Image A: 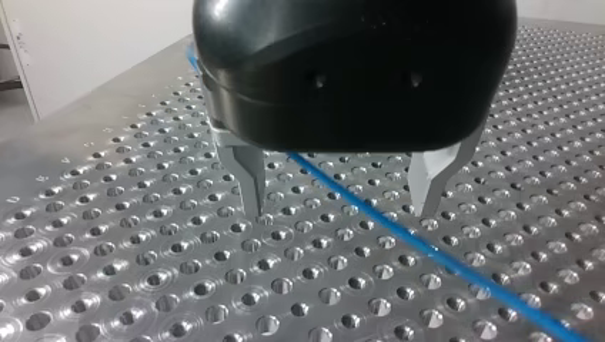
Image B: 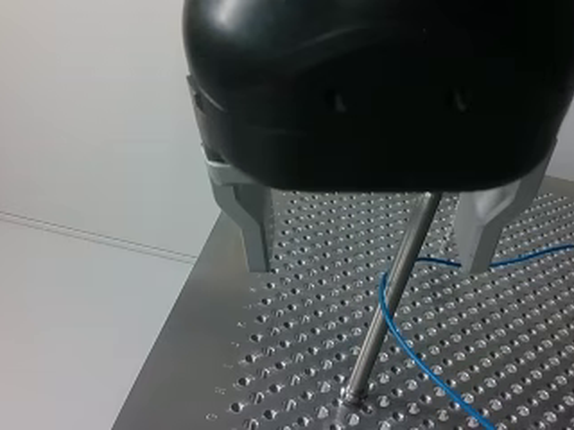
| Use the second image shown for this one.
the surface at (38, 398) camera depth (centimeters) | 106.7 |
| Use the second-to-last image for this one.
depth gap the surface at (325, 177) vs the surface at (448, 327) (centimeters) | 7.9 |
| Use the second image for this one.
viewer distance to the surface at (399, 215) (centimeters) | 56.7 |
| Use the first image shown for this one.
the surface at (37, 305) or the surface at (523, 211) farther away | surface at (523, 211) |
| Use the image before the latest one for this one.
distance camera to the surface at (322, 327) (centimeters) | 16.3 |
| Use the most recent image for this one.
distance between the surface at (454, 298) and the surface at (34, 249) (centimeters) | 124.1 |
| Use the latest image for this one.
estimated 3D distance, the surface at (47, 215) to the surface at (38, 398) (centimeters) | 56.2 |
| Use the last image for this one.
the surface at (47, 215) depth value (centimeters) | 148.2 |
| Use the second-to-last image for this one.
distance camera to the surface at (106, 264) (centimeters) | 18.4 |
